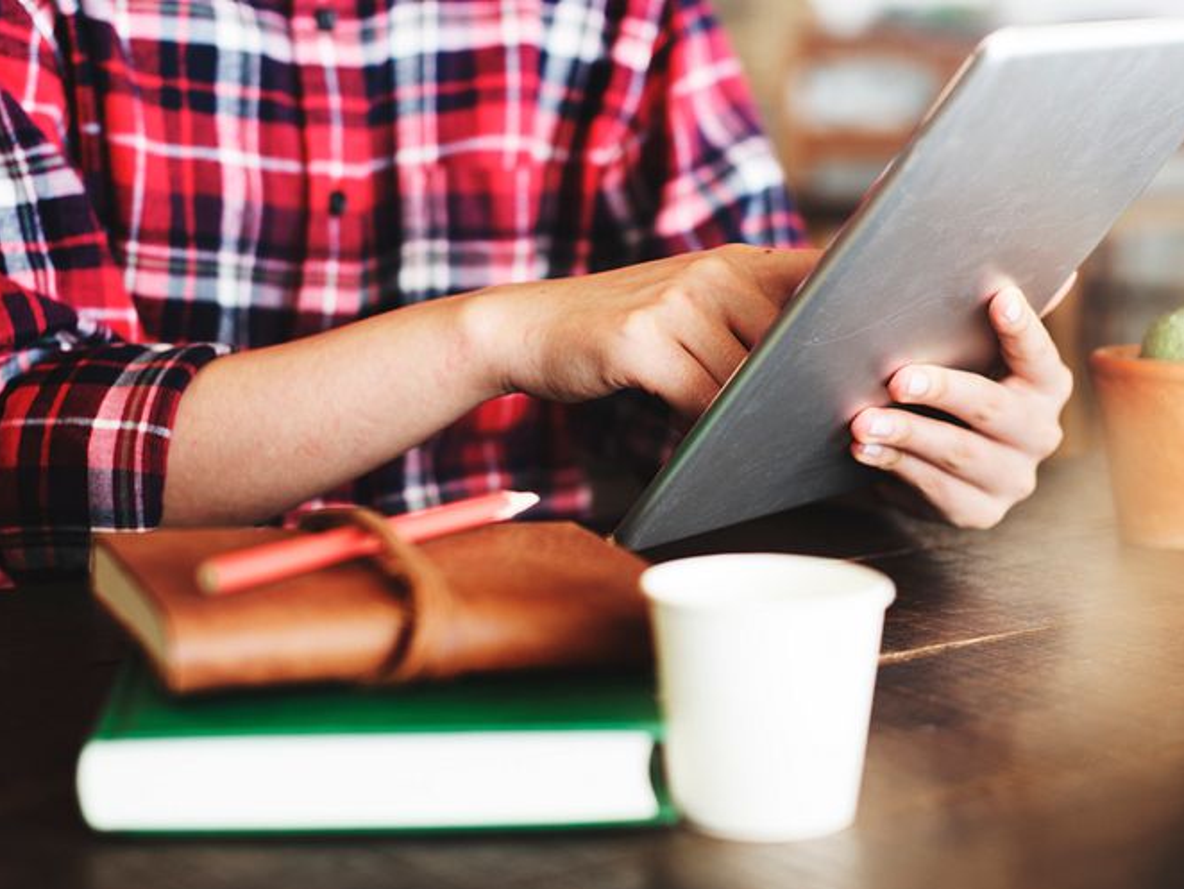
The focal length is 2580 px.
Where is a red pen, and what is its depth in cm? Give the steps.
Location: (351, 541)
Opposite edges: (197, 580), (537, 498)
Span in pixels = sqrt((537 - 197)^2 + (580 - 498)^2) = 350 px
Real span: about 10.2 cm
Distance = focal length * real span / span in pixels = 2580 * 10.2 / 350 = 75.2 cm
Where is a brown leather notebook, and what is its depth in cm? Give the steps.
Location: (381, 609)
Opposite edges: (113, 609), (644, 603)
Span in pixels = sqrt((644 - 113)^2 + (609 - 603)^2) = 531 px
Real span: about 15.3 cm
Distance = focal length * real span / span in pixels = 2580 * 15.3 / 531 = 74.3 cm
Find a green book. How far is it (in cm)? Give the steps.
Location: (378, 759)
Opposite edges: (83, 764), (651, 753)
Span in pixels = sqrt((651 - 83)^2 + (764 - 753)^2) = 568 px
Real span: about 15.6 cm
Distance = focal length * real span / span in pixels = 2580 * 15.6 / 568 = 70.9 cm
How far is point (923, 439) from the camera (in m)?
1.013
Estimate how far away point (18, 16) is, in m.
1.154
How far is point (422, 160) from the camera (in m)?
1.312
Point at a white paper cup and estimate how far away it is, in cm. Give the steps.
Location: (768, 689)
Opposite edges: (764, 553), (768, 839)
Span in pixels = sqrt((768 - 764)^2 + (839 - 553)^2) = 286 px
Real span: about 7.7 cm
Distance = focal length * real span / span in pixels = 2580 * 7.7 / 286 = 69.5 cm
